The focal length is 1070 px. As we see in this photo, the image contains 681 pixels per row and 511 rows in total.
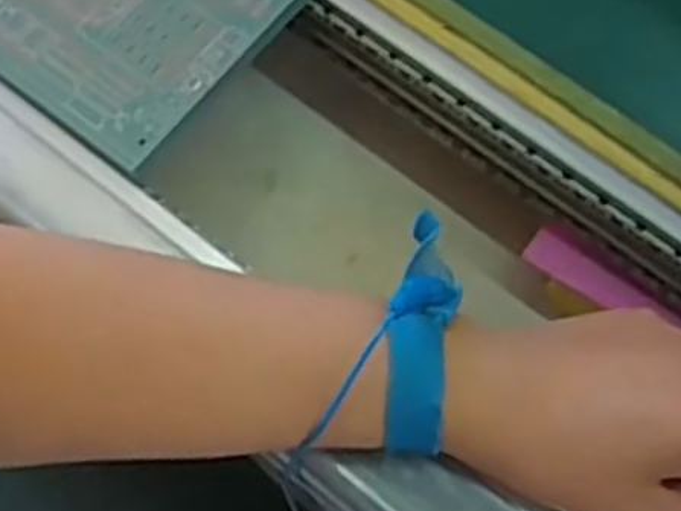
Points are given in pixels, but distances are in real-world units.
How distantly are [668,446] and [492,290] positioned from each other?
0.20 meters

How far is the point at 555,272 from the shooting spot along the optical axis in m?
0.52

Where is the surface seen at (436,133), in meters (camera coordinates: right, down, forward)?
(0.046, -0.059, 0.512)

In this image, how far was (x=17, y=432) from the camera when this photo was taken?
36.6cm

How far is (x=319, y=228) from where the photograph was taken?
57.0 centimetres

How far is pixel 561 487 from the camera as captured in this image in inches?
15.22

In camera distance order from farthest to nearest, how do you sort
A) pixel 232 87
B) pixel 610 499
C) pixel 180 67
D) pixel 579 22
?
1. pixel 232 87
2. pixel 579 22
3. pixel 180 67
4. pixel 610 499

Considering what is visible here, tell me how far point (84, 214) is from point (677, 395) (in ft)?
0.79

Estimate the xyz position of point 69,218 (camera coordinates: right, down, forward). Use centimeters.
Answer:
(-11.2, -1.6, 44.0)

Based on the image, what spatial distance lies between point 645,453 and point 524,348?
5.4cm

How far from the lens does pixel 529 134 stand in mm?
471

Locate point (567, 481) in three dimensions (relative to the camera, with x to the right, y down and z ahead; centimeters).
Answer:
(8.0, 7.9, 38.3)

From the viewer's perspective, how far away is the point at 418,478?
409mm

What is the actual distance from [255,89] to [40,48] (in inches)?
5.65

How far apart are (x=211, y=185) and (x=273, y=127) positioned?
47 millimetres

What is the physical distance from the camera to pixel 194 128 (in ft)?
1.90

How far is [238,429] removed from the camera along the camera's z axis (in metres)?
0.37

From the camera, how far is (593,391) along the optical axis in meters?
0.37

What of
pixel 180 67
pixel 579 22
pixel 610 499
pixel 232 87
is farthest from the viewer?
pixel 232 87

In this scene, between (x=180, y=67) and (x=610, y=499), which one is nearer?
(x=610, y=499)

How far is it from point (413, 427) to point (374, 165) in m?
0.22

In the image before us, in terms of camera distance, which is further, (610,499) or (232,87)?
(232,87)
